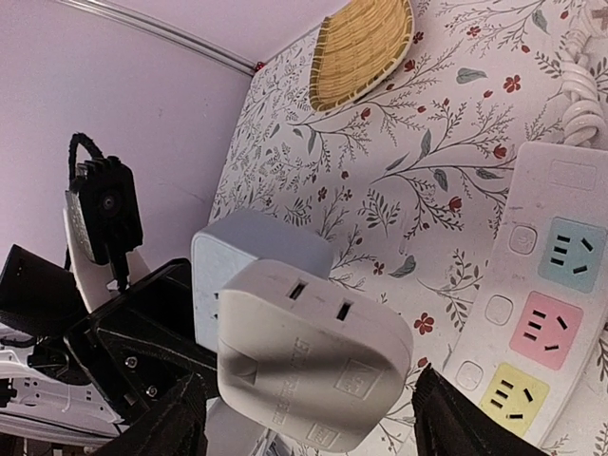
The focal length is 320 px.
Determine how far the end effector tips are from the socket at 514,398. Use a full sentence.
The straight-line distance between the gripper tips and the socket at 514,398 is 4.8 inches.
In this wrist-cam shot, is the pink block right of the fingers?
Yes.
How far should I advance the hand so its fingertips are level with the pink block? Use a full sentence.
To be level with the pink block, the gripper must still advance 1.3 inches.
In the wrist-mounted camera's frame, is an up or a down shift needed to point at the white plug at 315,355? Use a full sentence.
To point right at the white plug at 315,355, the image-frame shift for the gripper is up.
